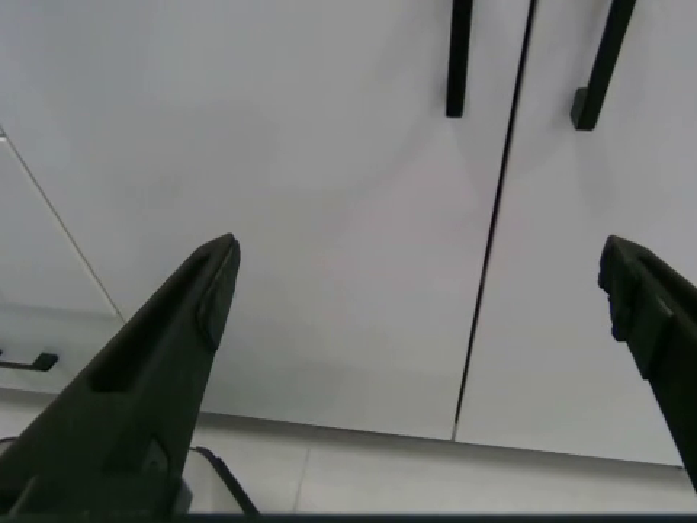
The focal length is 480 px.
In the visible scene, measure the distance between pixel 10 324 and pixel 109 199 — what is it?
1.101ft

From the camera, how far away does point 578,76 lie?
273 millimetres

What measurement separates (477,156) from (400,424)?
392mm

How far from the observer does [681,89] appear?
26.4 centimetres

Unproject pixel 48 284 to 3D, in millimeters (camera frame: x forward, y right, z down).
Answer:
(538, -324, 25)

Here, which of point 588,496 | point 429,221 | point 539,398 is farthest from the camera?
point 588,496

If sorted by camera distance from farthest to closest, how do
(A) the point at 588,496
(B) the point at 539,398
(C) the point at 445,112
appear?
(A) the point at 588,496 > (B) the point at 539,398 > (C) the point at 445,112

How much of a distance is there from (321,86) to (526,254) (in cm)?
20.7

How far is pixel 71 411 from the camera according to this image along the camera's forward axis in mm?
76

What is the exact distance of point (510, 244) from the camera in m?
0.372

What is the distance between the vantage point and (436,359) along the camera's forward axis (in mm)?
490

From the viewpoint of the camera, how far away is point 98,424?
7.3 centimetres

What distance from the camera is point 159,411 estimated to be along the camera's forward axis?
0.084 m

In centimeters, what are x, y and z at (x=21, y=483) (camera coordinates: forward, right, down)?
(6.4, -4.2, 2.9)

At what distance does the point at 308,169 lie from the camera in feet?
1.170

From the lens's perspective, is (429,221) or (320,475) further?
(320,475)

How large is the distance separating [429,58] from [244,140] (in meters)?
0.146

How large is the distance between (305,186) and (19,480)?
1.037ft

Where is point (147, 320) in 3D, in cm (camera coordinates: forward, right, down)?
(9.4, -3.9, 1.1)

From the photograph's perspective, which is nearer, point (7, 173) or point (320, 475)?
point (7, 173)

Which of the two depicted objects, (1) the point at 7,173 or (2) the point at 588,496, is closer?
(1) the point at 7,173

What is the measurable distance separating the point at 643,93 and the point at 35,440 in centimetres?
32.6

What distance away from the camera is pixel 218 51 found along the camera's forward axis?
305 millimetres
